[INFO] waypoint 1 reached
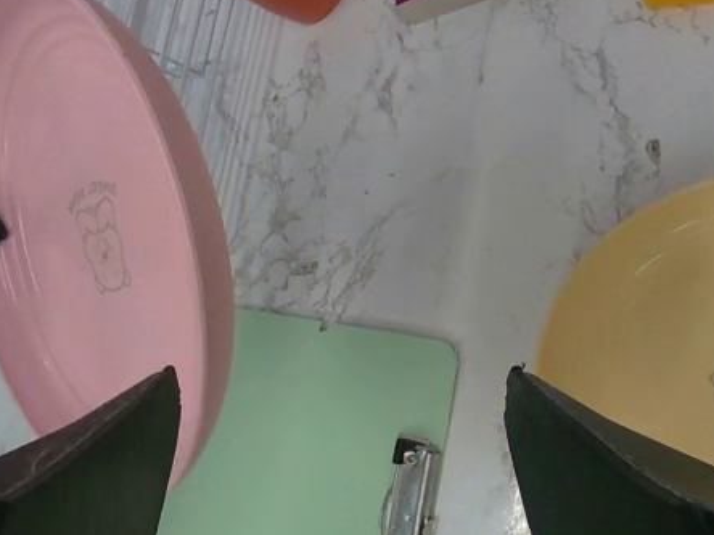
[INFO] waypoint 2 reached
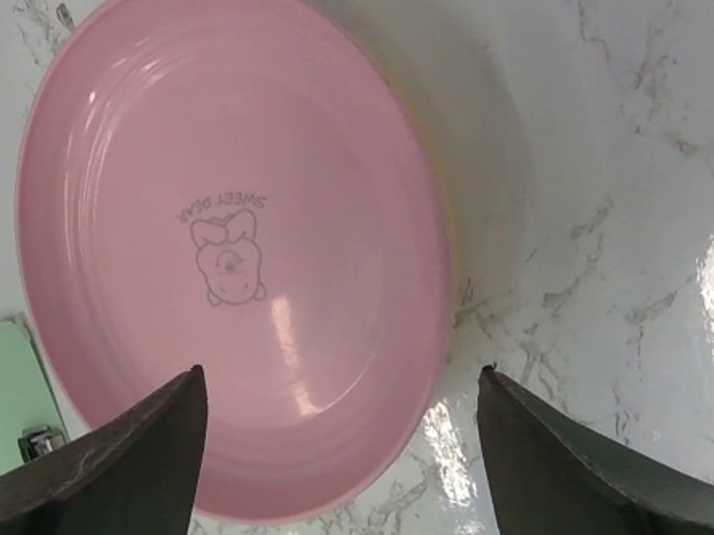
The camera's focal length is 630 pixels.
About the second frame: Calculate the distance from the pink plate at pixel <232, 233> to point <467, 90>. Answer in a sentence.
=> The distance separating the pink plate at pixel <232, 233> and point <467, 90> is roughly 10.6 cm.
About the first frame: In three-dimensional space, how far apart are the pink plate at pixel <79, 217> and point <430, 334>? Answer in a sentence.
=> Between the pink plate at pixel <79, 217> and point <430, 334>, the distance is 21.5 cm.
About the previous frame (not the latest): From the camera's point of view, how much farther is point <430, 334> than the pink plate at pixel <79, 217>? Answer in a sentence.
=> The range offset of point <430, 334> beyond the pink plate at pixel <79, 217> is 13.0 cm.
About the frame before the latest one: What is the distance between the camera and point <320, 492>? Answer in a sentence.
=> The range from the camera to point <320, 492> is 40.6 cm.
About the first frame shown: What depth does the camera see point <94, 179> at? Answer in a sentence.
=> The z-distance from the camera to point <94, 179> is 24.5 cm.
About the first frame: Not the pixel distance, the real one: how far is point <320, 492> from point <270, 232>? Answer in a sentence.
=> The distance separating point <320, 492> and point <270, 232> is roughly 19.8 cm.
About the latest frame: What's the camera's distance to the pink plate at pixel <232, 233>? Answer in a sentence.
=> Relative to the camera, the pink plate at pixel <232, 233> sits at a depth of 25.4 cm.
